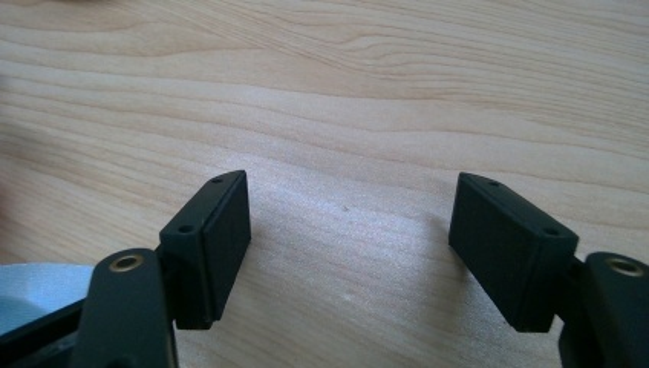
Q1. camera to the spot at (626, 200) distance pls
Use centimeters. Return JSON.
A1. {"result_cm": 11}

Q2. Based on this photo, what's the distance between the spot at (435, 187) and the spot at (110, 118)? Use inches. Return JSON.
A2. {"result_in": 5}

